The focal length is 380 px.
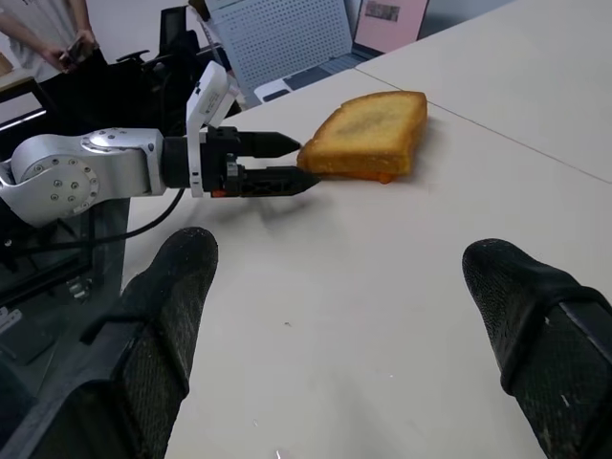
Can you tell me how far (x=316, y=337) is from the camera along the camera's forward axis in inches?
9.56

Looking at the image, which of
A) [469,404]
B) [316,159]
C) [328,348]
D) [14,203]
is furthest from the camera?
[316,159]

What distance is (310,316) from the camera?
0.26m

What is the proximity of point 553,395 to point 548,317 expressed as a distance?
0.54 inches

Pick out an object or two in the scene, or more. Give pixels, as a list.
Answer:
- pegboard [276, 37]

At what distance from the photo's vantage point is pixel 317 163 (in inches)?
15.29

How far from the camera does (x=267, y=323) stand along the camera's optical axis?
26.3 cm

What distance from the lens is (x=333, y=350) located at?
231 mm

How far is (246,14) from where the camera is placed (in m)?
1.24

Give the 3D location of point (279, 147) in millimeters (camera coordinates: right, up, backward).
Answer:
(-23, 89, -405)

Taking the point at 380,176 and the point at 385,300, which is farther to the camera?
the point at 380,176

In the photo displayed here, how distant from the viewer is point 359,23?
113.9 centimetres

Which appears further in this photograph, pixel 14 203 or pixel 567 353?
pixel 14 203

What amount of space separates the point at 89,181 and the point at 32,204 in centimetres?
4.5

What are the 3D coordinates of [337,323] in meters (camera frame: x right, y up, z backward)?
(0.023, -0.061, -0.246)

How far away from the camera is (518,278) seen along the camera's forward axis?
0.256 ft

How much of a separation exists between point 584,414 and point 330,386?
0.547ft

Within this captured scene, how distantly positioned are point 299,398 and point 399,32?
1000 millimetres
